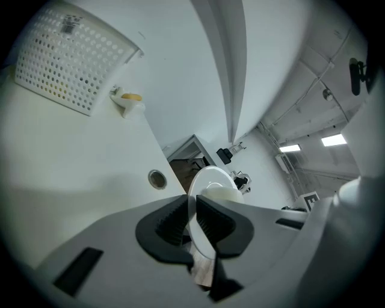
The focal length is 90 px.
Is the surface at (174,193) more than 470mm from where the picture was taken? Reply YES or NO.
Answer: NO
Is the camera more than 7000mm away from the surface at (270,146)? Reply YES or NO.
Answer: NO
For this image, determine the depth of the surface at (131,124). Use a full sentence.
Answer: Measured from the camera, the surface at (131,124) is 302mm away.
What's the as-the-crow-flies distance from the surface at (174,193) to the surface at (262,134)? Use a full sentence.
Answer: A straight line from the surface at (174,193) to the surface at (262,134) would be 5279mm long.
How far away from the viewer does the surface at (145,151) sit? Use a full sentence.
Answer: The surface at (145,151) has a depth from the camera of 284mm.
Verify: the surface at (190,127) has smaller depth from the camera than the surface at (262,134). Reply YES or NO.
Answer: YES
The surface at (269,180): less than 7800mm from camera? Reply YES or NO.
Answer: YES
need distance the surface at (131,124) to the surface at (190,127)
Use a full sentence.
Answer: The 3D distance between the surface at (131,124) and the surface at (190,127) comes to 853mm.
